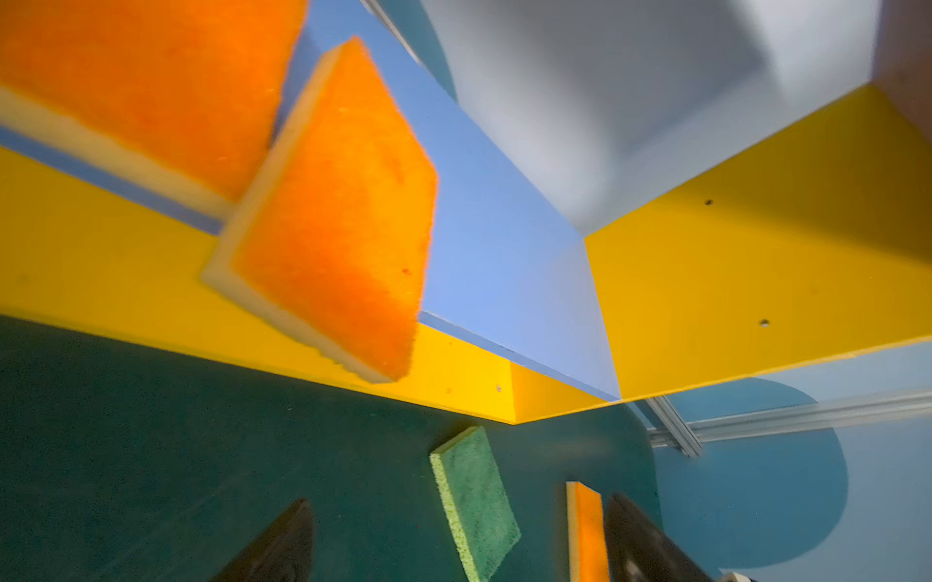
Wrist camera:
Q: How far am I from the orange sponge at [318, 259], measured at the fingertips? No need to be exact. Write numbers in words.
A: eight centimetres
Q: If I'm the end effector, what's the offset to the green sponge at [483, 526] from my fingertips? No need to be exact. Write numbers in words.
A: three centimetres to the right / twenty-one centimetres down / fourteen centimetres forward
